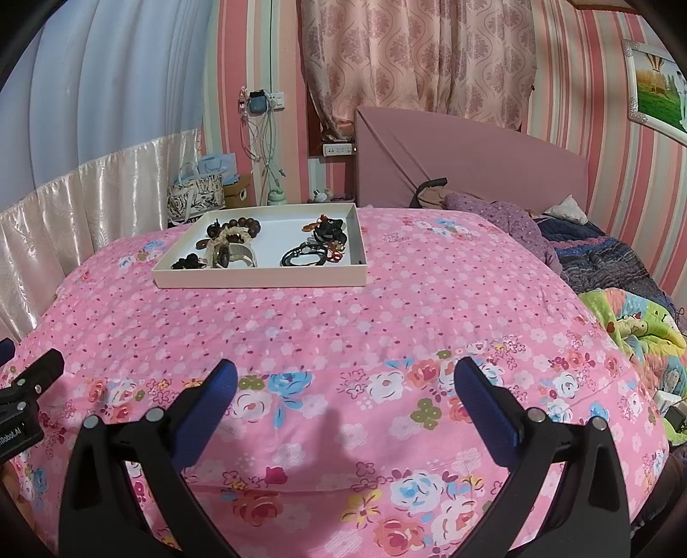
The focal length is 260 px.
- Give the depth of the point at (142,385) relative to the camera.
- 21 centimeters
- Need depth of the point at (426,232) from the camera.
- 47 centimeters
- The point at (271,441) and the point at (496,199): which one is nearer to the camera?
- the point at (271,441)
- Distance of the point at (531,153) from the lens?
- 125 centimeters
